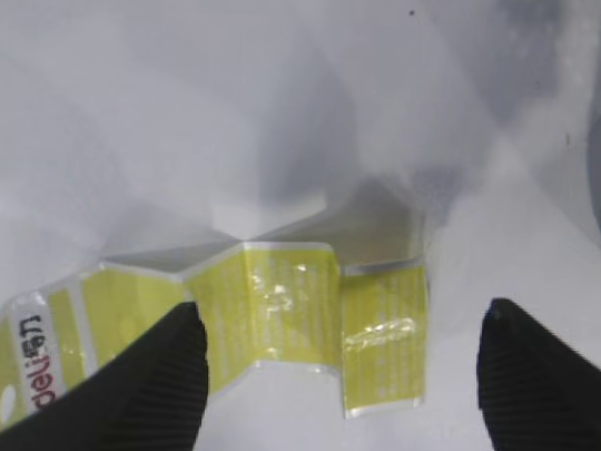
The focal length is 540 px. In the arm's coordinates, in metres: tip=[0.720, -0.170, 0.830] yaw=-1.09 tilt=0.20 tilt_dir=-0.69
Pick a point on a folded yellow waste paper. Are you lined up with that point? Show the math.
Folded yellow waste paper: at (289, 302)
Spot straight below the gripper: (331, 291)
Gap right in the picture: about -0.009 m
Gap up in the picture: about -0.012 m
Picture right, in the arm's axes = (cos(yaw), sin(yaw)) = (cos(-1.09), sin(-1.09)) = (0.462, -0.887)
Picture up, in the arm's axes = (-sin(yaw), cos(yaw)) = (0.887, 0.462)
Move = gap right * picture right + gap up * picture up = -0.009 * (0.462, -0.887) + (-0.012) * (0.887, 0.462) = (-0.015, 0.002) m
Target = tip + move = (0.720, -0.170) + (-0.015, 0.002) = (0.705, -0.168) m
Distance to move = sqrt((-0.015)^2 + 0.002^2) = 0.015 m
Lined up (within 0.02 m)? 0.015 < 0.02, so yes
